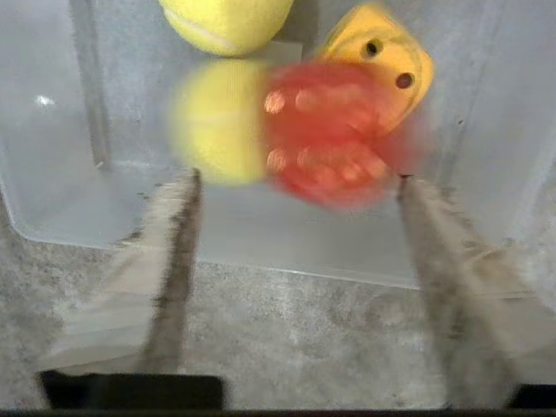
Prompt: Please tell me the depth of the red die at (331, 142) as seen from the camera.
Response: 18.3 cm

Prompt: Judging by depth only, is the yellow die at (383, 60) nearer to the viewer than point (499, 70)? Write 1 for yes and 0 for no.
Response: 1

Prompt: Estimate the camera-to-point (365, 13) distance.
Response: 17.8 cm

